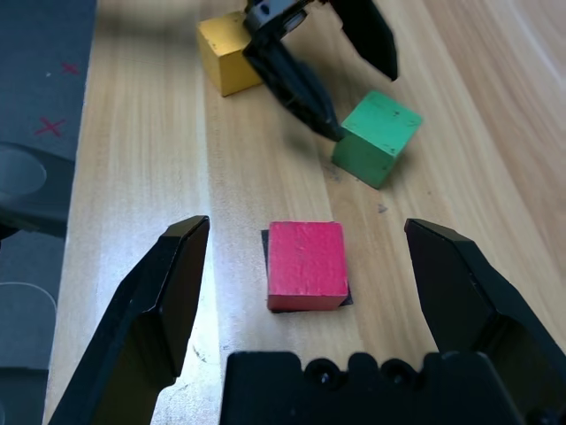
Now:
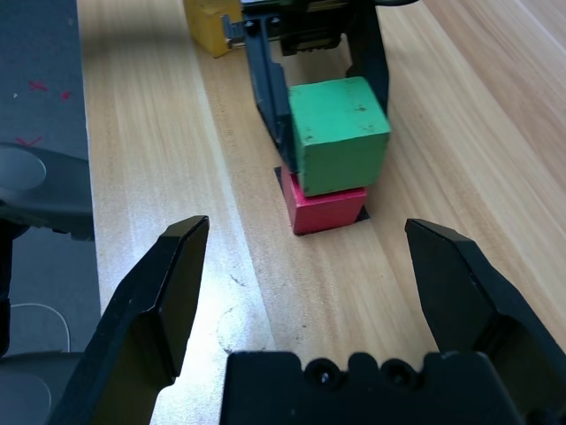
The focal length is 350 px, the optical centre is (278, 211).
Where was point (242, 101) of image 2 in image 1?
[242, 148]
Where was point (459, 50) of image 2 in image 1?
[483, 122]
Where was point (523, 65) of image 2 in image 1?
[550, 148]
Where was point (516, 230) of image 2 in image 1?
hidden
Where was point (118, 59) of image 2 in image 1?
[123, 85]
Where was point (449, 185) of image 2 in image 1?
hidden
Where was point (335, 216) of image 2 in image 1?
[312, 303]
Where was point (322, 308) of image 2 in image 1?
hidden
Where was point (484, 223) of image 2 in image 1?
hidden
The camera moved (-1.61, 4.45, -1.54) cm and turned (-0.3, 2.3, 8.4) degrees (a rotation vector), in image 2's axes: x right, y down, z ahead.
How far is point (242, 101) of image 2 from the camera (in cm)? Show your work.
Same point in image 1: (242, 148)
Lens distortion: small
Corrected for the turn = (242, 148) rotated by (0.3, -2.3, -8.4) degrees = (219, 153)
Parallax in y = 153 - 101 = 52 px
Pixels from centre = 153 - 211 = -58 px
Depth = (focal length * move down - pixels from centre * move ahead) / parallax = (350 * 4.45 - (-58) * (-1.54)) / 52 = (1557.5 - 89.32) / 52 = 1468.18 / 52 = 28.2 cm
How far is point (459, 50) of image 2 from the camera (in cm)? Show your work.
Same point in image 1: (483, 122)
Lens distortion: small
Corrected for the turn = (483, 122) rotated by (0.3, -2.3, -8.4) degrees = (450, 95)
Parallax in y = 95 - 50 = 45 px
Pixels from centre = 95 - 211 = -116 px
Depth = (focal length * move down - pixels from centre * move ahead) / parallax = (350 * 4.45 - (-116) * (-1.54)) / 45 = (1557.5 - 178.64) / 45 = 1378.86 / 45 = 30.6 cm
